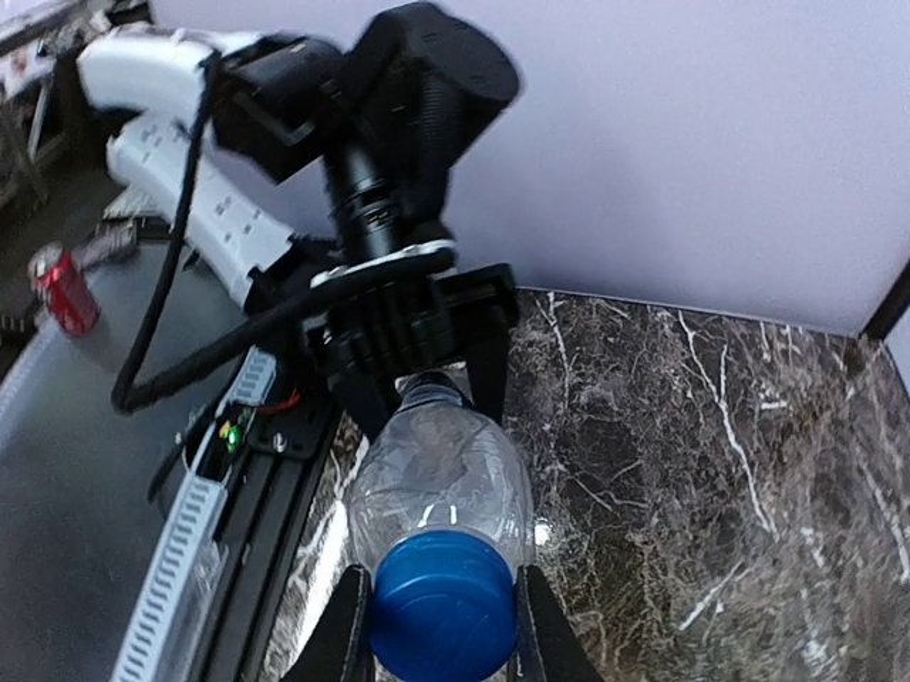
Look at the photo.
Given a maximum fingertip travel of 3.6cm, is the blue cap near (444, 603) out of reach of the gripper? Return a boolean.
false

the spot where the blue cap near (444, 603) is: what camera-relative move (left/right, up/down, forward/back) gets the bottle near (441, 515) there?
0.1cm right, then 0.7cm down, then 2.7cm back

